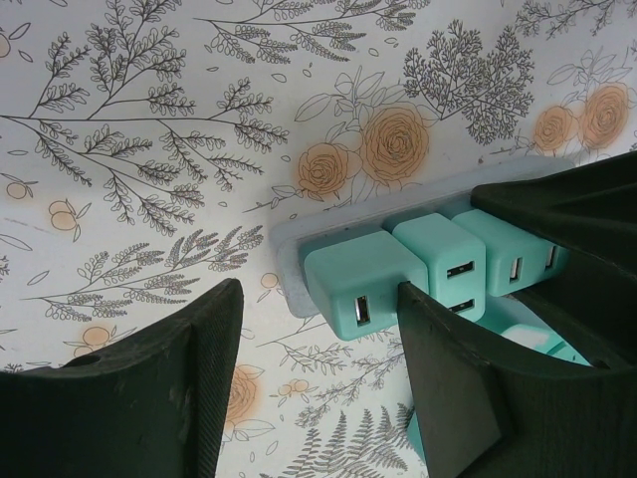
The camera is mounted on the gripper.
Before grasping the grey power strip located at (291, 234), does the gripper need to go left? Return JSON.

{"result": true}

